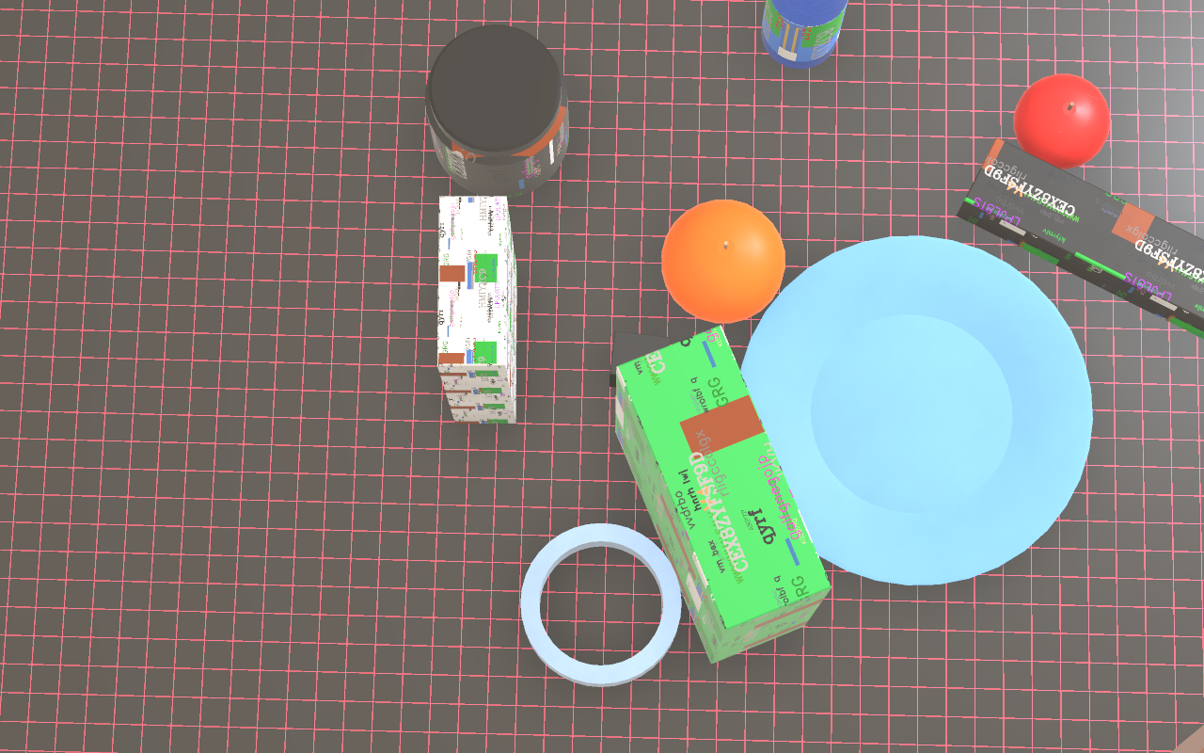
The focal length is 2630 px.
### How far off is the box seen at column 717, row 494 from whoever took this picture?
1.44 m

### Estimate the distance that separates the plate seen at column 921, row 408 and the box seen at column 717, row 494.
0.26 m

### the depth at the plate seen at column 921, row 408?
1.65 m

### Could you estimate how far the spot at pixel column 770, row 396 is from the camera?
1.64 m

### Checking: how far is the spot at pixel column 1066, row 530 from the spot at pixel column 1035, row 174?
0.22 m

